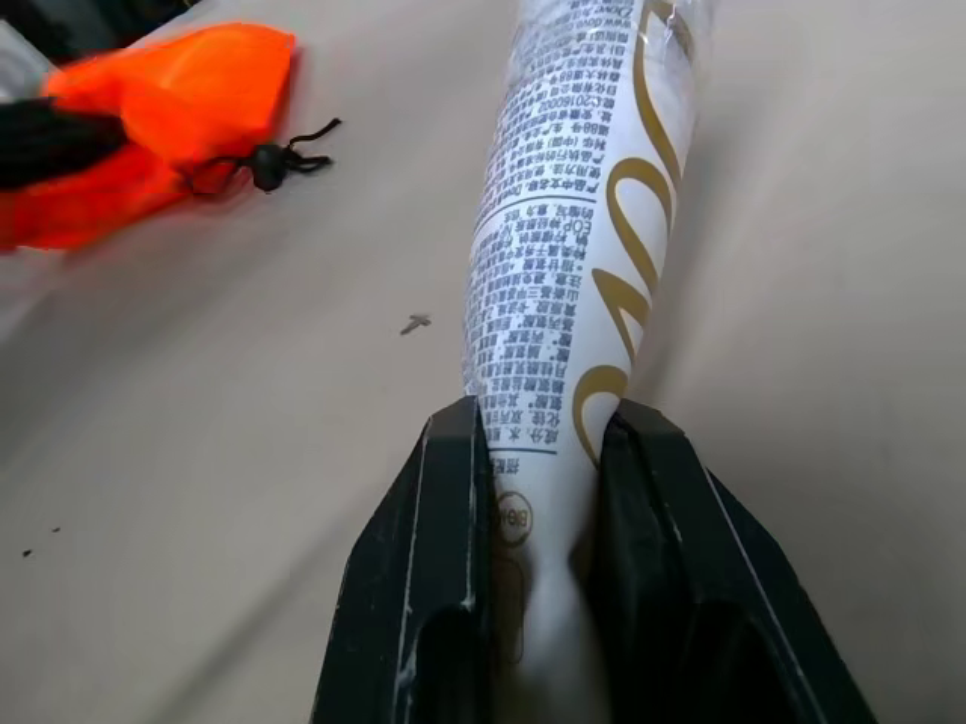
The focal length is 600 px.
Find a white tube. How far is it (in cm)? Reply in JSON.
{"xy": [595, 124], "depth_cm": 8.7}
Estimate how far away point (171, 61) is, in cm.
26.5
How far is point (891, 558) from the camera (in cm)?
8.6
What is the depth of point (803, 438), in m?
0.102
